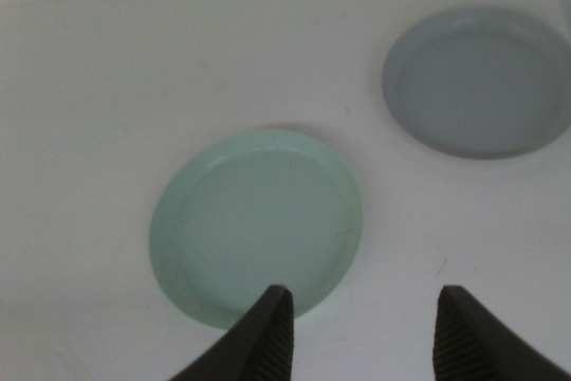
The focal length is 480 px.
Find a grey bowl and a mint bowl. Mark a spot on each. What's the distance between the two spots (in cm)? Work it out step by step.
Grey bowl: pixel (481, 78), depth ≈ 46.9 cm
Mint bowl: pixel (257, 221), depth ≈ 42.8 cm
Difference across the image ≈ 25.2 cm
Depth difference = 46.9 − 42.8 = 4.1 cm
Straight-line distance = √(difference across the image² + depth difference²) = √(25.2² + 4.1²) = 25.5 cm
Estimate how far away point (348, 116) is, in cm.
46.8
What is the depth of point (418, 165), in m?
0.436
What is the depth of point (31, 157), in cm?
47.1
